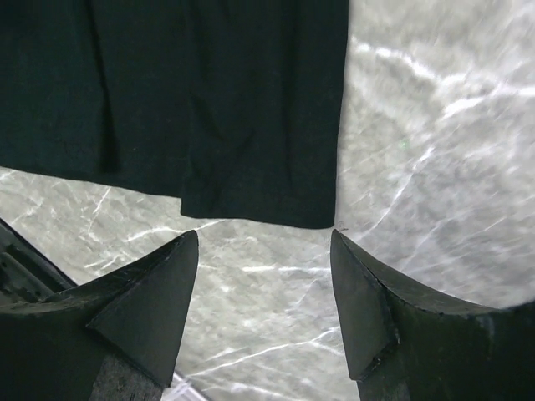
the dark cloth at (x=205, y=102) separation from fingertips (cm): 11
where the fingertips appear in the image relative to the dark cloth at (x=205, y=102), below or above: below
